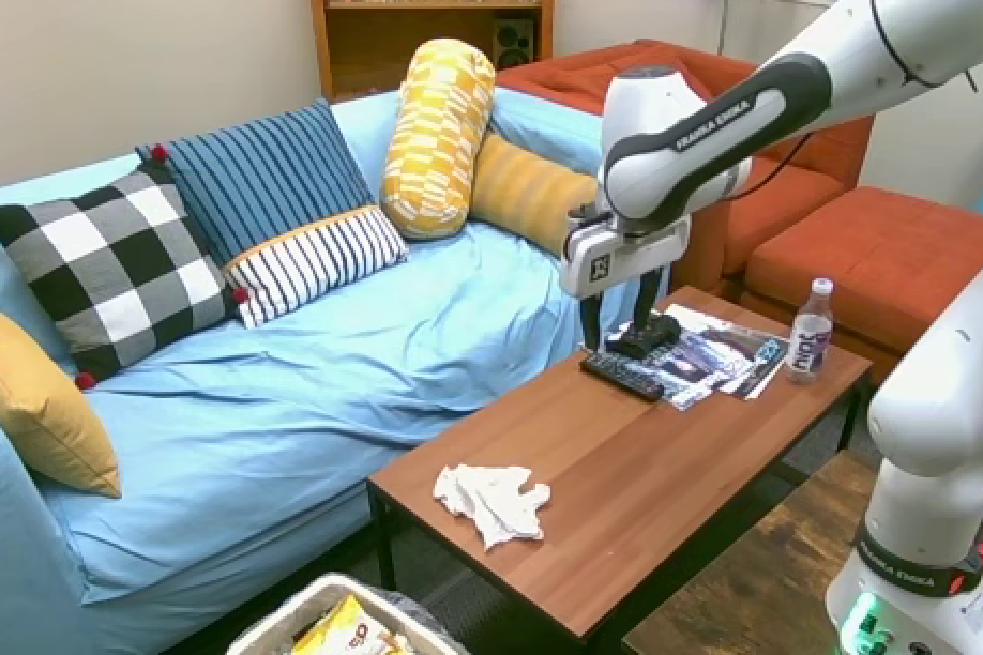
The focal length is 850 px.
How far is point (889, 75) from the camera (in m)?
0.709
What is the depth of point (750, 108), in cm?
75.4
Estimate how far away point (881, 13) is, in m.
0.684
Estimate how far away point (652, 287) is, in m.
1.120
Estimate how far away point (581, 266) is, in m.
0.996
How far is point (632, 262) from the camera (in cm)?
105.5
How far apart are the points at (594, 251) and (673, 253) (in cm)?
15.3
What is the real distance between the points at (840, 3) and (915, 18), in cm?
7.9
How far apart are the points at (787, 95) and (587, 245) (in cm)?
31.1
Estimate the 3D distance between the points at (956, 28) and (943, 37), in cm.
1.1
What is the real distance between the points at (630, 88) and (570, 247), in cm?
18.6
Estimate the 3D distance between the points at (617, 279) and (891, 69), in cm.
41.9
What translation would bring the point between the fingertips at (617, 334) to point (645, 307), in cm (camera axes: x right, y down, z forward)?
3.7, -3.7, -0.4
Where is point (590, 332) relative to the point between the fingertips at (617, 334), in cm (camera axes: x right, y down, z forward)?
-4.0, -0.1, -4.0
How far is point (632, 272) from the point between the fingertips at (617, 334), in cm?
10.4
